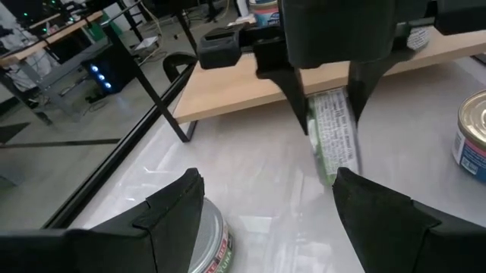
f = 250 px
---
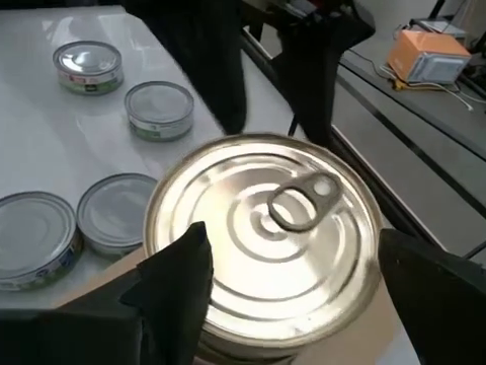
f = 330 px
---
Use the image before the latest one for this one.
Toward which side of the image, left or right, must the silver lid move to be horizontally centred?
Left
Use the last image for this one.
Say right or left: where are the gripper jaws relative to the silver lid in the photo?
Right
